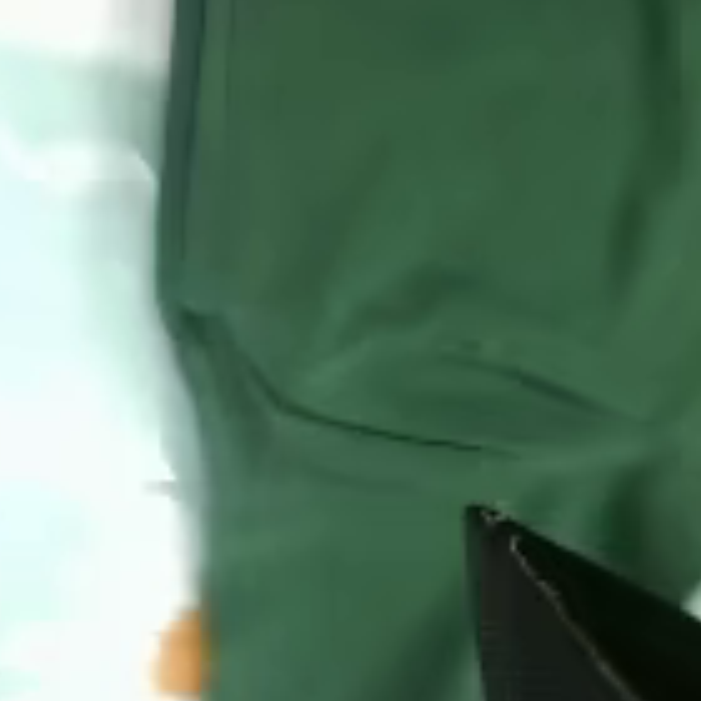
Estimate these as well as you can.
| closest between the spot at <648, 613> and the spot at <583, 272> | spot at <648, 613> |
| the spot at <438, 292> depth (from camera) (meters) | 0.258 |
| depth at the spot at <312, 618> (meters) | 0.307 |
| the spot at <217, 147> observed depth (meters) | 0.204 |
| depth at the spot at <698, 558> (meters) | 0.428 |
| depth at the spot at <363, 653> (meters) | 0.329 |
